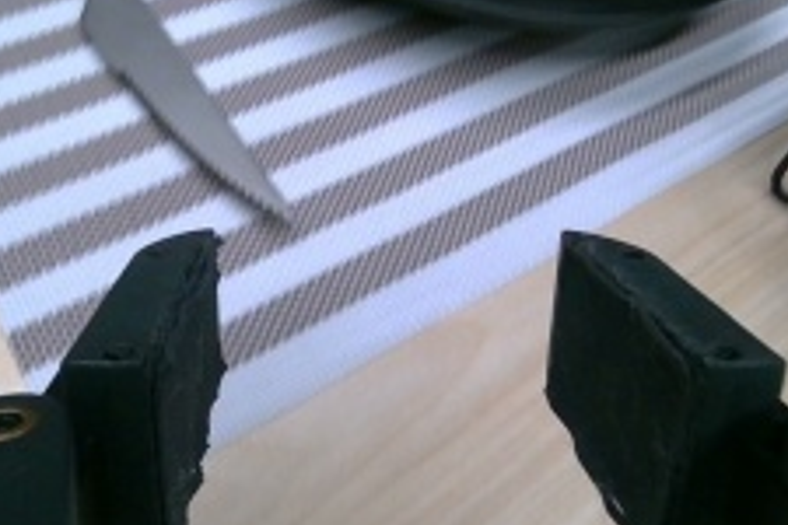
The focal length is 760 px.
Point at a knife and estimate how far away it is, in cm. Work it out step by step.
Position in the image: (138, 50)
Endpoints: (102, 52), (157, 14)
Span in pixels = √((157 − 102)² + (52 − 14)²) = 67 px
True span ≈ 2.1 cm
Depth = focal length × true span ÷ span in pixels = 760 × 2.1 ÷ 67 = 23.8 cm
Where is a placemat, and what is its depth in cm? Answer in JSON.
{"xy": [457, 141], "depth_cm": 22.4}
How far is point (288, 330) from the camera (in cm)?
18.6
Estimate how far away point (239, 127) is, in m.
0.218
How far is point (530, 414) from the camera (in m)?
0.181
